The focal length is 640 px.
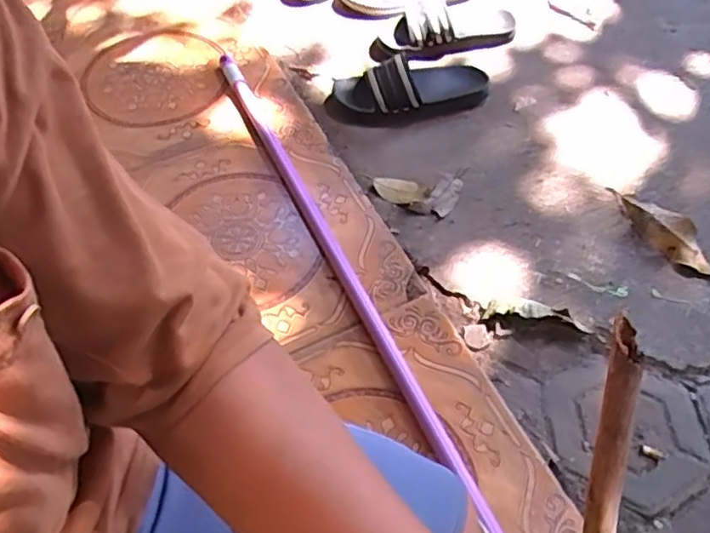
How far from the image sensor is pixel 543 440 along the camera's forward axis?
2.522 feet

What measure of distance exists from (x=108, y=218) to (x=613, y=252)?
2.637 feet

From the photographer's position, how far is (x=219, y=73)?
1135 mm

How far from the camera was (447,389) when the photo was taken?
794 millimetres

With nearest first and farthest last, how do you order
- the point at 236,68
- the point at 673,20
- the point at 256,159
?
the point at 256,159, the point at 236,68, the point at 673,20

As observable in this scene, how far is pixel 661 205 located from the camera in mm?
974

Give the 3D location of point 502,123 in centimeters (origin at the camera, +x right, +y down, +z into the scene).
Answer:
(25.2, -24.3, 109.0)

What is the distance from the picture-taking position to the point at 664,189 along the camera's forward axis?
3.205 feet

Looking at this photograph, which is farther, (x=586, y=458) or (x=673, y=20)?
(x=673, y=20)

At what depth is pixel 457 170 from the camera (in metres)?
1.035

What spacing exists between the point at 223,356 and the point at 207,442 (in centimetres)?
4.4

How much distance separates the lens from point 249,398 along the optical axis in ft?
1.082

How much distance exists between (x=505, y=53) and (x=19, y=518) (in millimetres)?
1126

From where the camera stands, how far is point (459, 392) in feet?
2.596

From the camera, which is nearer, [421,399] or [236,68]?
[421,399]

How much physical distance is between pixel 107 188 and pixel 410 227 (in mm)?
702

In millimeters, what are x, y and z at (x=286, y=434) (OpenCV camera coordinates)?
(-34, 83, 321)

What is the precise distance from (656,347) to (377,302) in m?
0.375

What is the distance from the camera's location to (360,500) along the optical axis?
30.7 centimetres

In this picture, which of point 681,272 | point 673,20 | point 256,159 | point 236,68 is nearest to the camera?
point 681,272

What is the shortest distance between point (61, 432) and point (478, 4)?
1285 mm

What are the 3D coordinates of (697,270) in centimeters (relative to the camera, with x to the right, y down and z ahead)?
(49.2, 0.6, 90.2)
